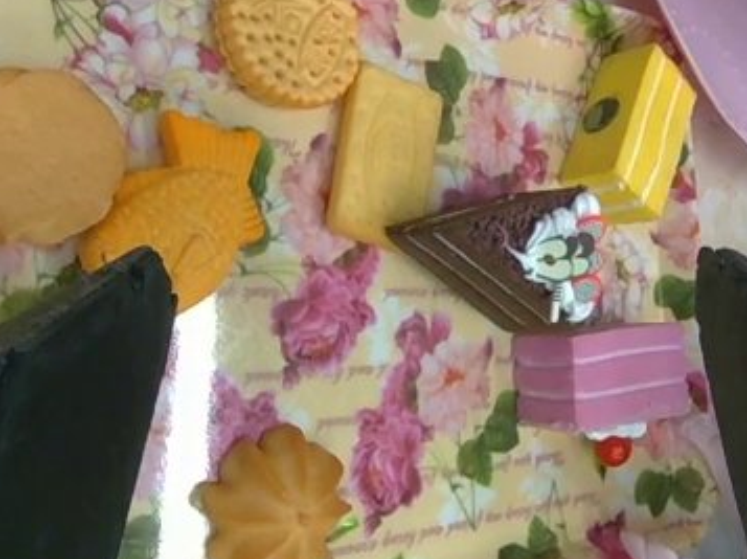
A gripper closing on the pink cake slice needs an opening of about 3 centimeters.
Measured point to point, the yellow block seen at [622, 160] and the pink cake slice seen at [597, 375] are 8 centimeters apart.
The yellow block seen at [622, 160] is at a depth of 33 centimeters.
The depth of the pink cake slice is 30 centimeters.
